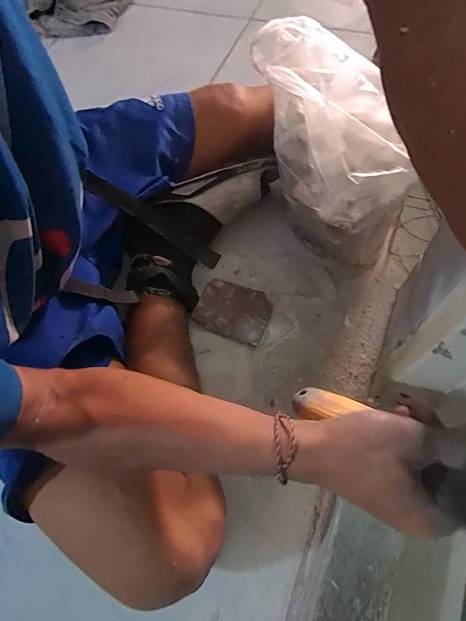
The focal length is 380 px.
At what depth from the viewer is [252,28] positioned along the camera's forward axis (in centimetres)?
81.1

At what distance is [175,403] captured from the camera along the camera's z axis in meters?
0.29

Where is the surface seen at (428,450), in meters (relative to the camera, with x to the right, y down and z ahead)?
(0.114, 0.081, 0.219)

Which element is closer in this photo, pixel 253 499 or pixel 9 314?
pixel 9 314

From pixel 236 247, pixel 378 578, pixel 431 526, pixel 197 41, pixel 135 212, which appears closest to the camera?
pixel 431 526

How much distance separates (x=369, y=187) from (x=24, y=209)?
360mm

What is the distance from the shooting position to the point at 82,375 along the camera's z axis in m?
0.33

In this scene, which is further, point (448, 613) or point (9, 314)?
point (448, 613)

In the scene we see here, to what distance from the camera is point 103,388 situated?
0.30 m

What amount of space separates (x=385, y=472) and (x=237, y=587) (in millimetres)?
273

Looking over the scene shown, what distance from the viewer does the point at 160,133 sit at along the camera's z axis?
1.742 feet

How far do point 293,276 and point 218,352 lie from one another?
6.00 inches

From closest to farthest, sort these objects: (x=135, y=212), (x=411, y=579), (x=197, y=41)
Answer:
1. (x=411, y=579)
2. (x=135, y=212)
3. (x=197, y=41)

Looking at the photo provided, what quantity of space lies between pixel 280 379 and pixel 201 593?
0.791 feet

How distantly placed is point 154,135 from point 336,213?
280 mm

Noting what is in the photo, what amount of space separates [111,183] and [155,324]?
0.637 feet

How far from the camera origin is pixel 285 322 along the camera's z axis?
511mm

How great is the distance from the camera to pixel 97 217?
0.48 m

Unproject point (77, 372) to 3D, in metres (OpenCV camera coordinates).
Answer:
(-0.138, 0.055, 0.333)

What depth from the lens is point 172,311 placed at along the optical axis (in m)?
0.47

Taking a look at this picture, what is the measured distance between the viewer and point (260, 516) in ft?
1.38

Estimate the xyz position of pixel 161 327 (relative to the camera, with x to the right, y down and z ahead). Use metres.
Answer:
(-0.086, 0.021, 0.458)

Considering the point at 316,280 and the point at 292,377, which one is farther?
the point at 316,280
